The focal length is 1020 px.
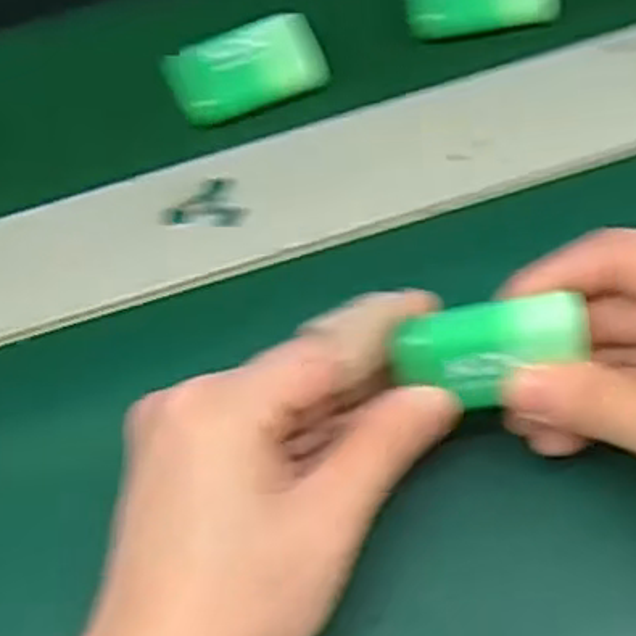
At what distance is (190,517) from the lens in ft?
0.804

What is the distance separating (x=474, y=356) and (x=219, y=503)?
0.084 metres

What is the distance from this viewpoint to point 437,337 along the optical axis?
278 millimetres

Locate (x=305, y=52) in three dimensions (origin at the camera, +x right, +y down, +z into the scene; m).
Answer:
(-0.004, -0.101, 0.394)

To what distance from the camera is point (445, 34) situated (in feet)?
1.307

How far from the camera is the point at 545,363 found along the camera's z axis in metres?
0.275

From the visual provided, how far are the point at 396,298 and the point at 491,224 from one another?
0.110 metres

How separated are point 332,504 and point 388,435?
2.6 centimetres

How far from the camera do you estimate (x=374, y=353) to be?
276 millimetres

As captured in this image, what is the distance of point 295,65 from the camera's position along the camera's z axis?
39.2cm

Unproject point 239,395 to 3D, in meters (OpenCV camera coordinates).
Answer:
(-0.019, 0.019, 0.252)

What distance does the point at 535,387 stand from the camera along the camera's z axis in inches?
10.73

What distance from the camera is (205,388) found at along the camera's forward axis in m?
0.254

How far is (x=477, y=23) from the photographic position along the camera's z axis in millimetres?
396

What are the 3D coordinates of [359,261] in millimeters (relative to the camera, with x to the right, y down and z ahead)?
(16, -21, 381)
